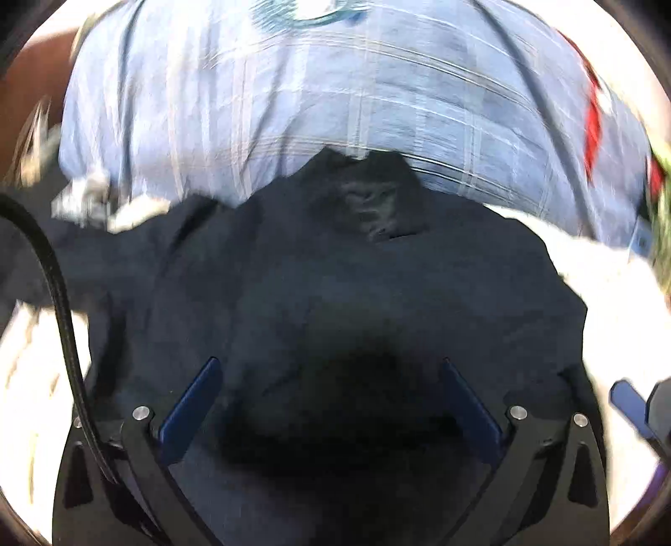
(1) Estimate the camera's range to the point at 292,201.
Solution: About 24.5 centimetres
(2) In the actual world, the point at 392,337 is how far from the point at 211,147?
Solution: About 27.3 centimetres
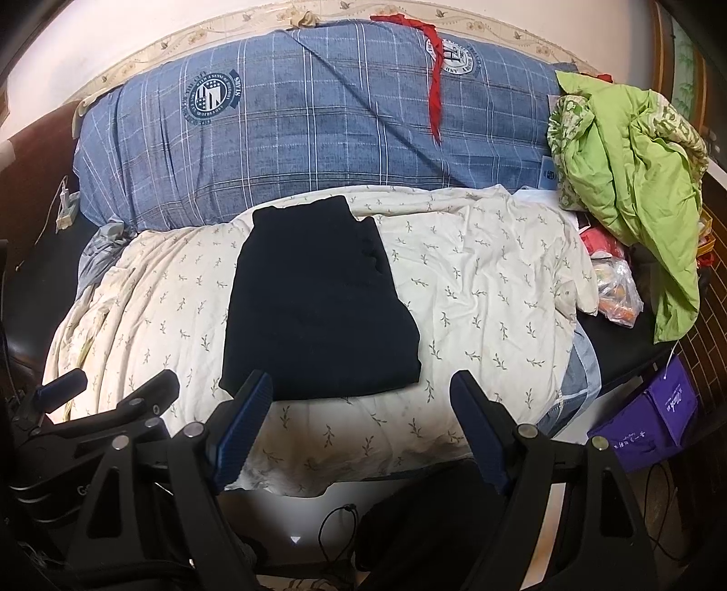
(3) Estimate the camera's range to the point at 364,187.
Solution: About 58.2 centimetres
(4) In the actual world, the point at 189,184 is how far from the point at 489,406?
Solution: About 70.7 centimetres
